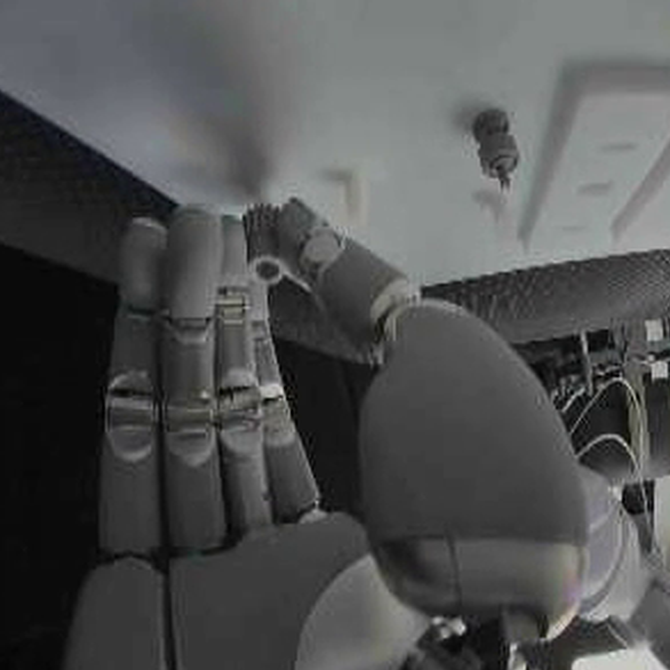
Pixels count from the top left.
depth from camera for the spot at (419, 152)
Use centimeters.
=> 11.1 cm
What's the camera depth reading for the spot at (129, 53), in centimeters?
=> 6.1 cm
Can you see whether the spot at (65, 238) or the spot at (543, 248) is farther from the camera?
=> the spot at (543, 248)
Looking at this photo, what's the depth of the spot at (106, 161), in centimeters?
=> 9.9 cm
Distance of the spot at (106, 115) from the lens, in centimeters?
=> 7.7 cm
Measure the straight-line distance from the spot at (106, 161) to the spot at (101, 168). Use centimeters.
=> 0.5 cm
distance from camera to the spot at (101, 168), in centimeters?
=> 10.2 cm
